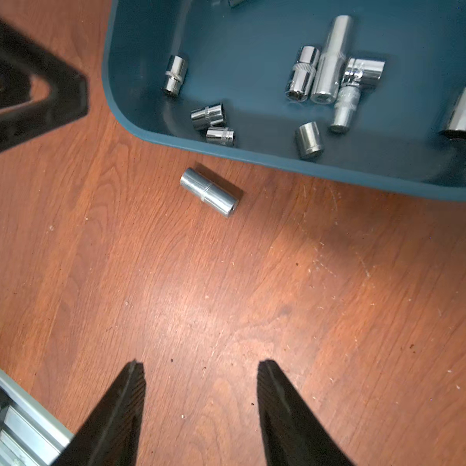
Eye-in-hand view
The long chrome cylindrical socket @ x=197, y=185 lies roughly 14 cm from the fingertips.
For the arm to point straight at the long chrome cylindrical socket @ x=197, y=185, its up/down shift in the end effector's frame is 3 cm up.
